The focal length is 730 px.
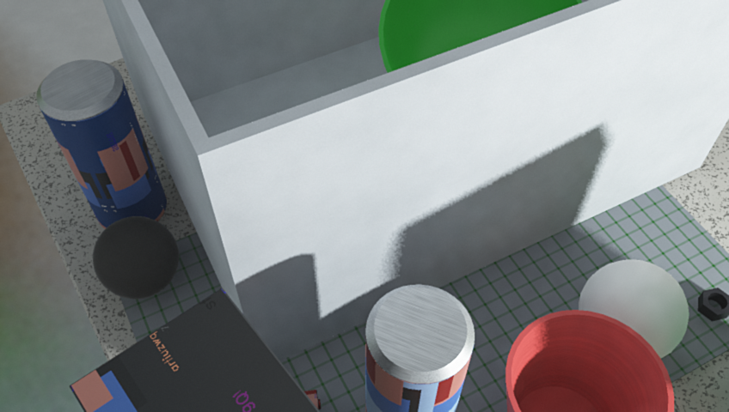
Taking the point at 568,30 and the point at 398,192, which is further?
the point at 398,192

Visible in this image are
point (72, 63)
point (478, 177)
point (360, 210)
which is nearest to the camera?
point (360, 210)

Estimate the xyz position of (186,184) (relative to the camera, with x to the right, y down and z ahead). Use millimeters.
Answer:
(-109, -13, 446)

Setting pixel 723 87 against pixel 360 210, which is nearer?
pixel 360 210

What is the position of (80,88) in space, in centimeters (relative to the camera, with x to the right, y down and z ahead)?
(-17.6, -7.3, 45.0)

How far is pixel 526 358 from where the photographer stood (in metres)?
0.43

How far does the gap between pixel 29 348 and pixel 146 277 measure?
0.87m

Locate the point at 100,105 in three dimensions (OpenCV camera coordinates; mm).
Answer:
(-161, -62, 444)

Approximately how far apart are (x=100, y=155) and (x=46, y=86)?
5.3 cm

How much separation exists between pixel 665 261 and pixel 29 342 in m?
1.06

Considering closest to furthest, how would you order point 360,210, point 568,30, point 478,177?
point 568,30 → point 360,210 → point 478,177

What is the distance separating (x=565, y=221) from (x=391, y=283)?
0.15 meters

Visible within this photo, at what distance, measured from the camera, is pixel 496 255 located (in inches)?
20.60

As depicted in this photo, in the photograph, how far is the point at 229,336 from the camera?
0.28 m

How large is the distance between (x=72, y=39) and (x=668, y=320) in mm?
1567

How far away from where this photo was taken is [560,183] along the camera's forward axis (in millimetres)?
484

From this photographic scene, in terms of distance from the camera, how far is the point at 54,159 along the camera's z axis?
1.939 ft

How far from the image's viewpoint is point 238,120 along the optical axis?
0.61 metres

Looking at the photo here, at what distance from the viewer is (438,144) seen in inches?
15.02

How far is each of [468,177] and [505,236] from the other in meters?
0.10

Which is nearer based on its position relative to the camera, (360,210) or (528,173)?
(360,210)

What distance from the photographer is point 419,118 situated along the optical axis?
35.7 centimetres

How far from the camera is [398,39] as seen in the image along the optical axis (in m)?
0.49
